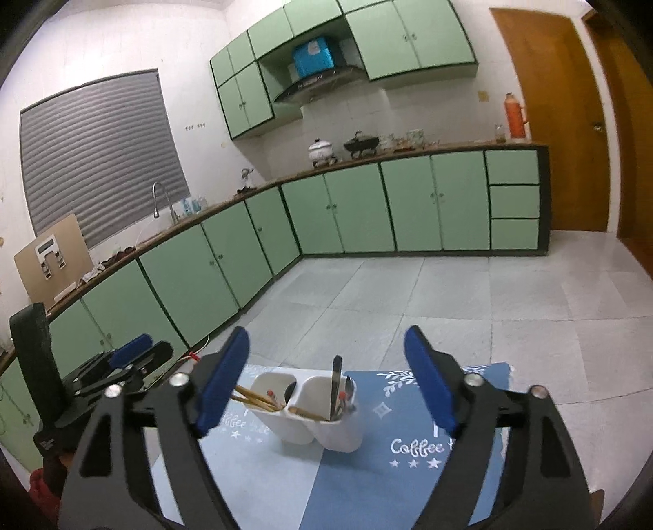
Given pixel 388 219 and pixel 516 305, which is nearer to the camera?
pixel 516 305

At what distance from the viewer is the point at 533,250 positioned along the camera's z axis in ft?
4.31

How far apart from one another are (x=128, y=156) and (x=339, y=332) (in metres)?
2.08

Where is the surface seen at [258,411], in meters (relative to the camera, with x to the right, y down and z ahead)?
(-0.092, 0.191, 0.283)

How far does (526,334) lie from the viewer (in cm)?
87.1

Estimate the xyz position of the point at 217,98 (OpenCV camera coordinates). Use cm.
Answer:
(-116.3, -178.5, 201.2)

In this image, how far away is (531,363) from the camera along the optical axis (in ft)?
2.41

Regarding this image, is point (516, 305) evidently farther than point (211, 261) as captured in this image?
No

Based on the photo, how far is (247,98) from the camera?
1888 mm

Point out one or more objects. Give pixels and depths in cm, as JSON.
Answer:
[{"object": "dark-handled utensil", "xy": [336, 385], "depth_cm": 23.0}, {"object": "blue mat", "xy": [392, 461], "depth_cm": 27.0}]

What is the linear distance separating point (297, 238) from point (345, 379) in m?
2.11

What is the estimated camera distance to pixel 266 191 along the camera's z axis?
2007 millimetres

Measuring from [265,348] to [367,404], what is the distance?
111.2 cm

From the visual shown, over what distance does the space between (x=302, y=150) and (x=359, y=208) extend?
107.7 centimetres

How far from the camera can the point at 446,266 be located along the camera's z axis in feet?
5.26

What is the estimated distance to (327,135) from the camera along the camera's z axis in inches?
86.99

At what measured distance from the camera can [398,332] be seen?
121.3cm
